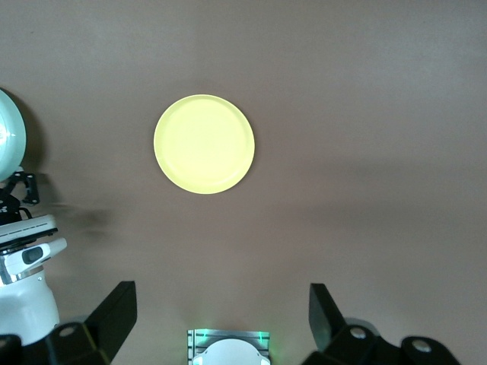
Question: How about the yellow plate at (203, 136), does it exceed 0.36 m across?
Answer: No.

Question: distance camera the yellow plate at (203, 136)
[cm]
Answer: 54.7 cm.

